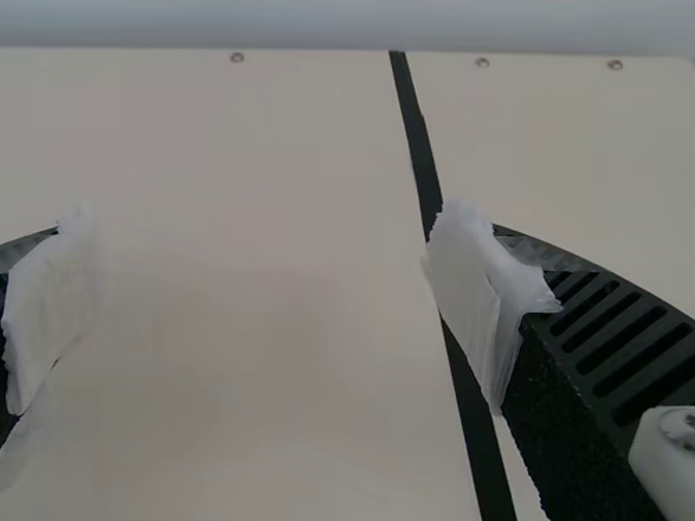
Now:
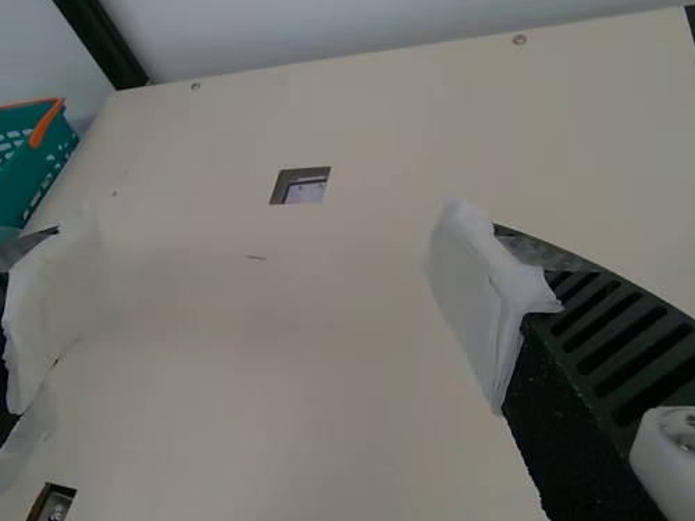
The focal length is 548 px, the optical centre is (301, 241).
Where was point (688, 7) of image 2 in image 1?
[392, 52]
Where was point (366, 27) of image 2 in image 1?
[70, 19]
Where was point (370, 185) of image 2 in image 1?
[37, 199]
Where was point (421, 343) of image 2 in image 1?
[67, 410]
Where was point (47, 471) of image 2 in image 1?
out of view
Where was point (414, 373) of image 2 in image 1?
[50, 454]
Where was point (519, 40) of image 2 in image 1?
[236, 58]
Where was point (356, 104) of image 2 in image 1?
[40, 103]
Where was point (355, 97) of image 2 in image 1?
[40, 95]
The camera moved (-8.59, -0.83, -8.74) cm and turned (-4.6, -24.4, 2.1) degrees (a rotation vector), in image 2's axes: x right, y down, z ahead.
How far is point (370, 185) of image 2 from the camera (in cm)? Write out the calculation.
In image 1: (37, 199)
Lens distortion: small
Without the rotation = (37, 199) rotated by (4.6, 24.4, -2.1) degrees = (285, 165)
Shift in x = 285 − 370 = -85 px
Pixels from centre = 285 − 301 = -16 px
Depth = (focal length × move right − pixels from centre × move ahead) / shift = (548 × (-8.59) − (-16) × (-8.74)) / (-85) = (-4707.32 − 139.84) / (-85) = -4847.16 / (-85) = 57.0 cm
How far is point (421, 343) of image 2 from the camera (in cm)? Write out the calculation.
In image 1: (67, 410)
Lens distortion: small
Without the rotation = (67, 410) rotated by (4.6, 24.4, -2.1) degrees = (320, 355)
Shift in x = 320 − 421 = -101 px
Pixels from centre = 320 − 301 = 19 px
Depth = (focal length × move right − pixels from centre × move ahead) / shift = (548 × (-8.59) − 19 × (-8.74)) / (-101) = (-4707.32 − (-166.06)) / (-101) = -4541.26 / (-101) = 45.0 cm
